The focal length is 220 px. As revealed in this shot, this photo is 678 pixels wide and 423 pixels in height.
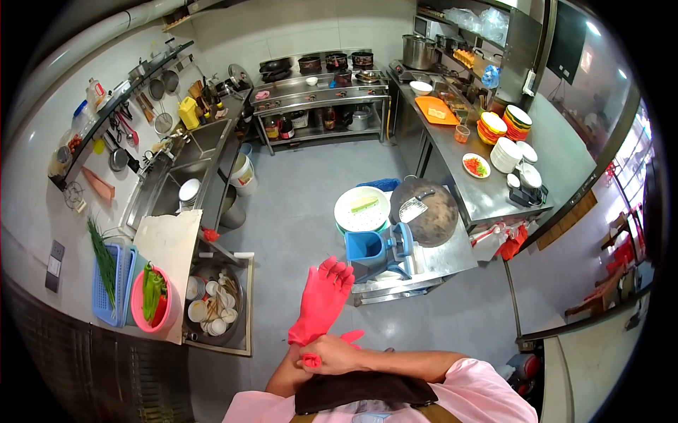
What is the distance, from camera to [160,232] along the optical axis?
1.044m

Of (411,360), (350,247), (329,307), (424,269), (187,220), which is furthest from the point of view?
(187,220)

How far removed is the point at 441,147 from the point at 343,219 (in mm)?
801

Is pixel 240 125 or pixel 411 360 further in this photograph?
pixel 240 125

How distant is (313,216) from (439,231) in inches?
45.18

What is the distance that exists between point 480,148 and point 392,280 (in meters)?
1.049

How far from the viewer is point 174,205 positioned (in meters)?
1.357

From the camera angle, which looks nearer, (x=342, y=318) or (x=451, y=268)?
(x=451, y=268)

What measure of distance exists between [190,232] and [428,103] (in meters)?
1.828

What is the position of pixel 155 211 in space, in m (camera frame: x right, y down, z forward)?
(-1.272, -0.016, 1.203)

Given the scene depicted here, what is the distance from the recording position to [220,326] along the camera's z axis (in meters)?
1.319

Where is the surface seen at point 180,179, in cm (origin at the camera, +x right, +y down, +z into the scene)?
(-118.1, -26.7, 140.5)

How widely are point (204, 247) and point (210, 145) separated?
4.613 ft

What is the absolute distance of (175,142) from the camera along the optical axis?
1.602 metres

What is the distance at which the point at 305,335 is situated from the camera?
1.337ft

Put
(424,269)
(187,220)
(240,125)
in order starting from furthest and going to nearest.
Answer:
(240,125) > (187,220) > (424,269)

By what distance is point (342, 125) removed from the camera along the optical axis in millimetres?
2214

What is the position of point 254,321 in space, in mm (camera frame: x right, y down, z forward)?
(-584, 832, 1450)

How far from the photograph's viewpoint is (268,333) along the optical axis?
4.568 feet

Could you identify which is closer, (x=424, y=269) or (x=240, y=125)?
(x=424, y=269)

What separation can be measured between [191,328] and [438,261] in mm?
1877

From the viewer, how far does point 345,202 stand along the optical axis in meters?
0.922

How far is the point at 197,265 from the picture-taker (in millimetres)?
1624
